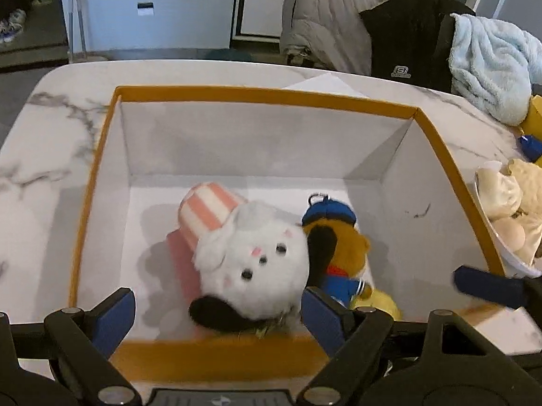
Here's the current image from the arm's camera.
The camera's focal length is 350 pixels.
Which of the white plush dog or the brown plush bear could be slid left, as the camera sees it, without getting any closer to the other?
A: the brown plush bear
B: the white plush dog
B

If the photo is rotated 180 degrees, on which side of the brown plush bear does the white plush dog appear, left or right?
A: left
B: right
B

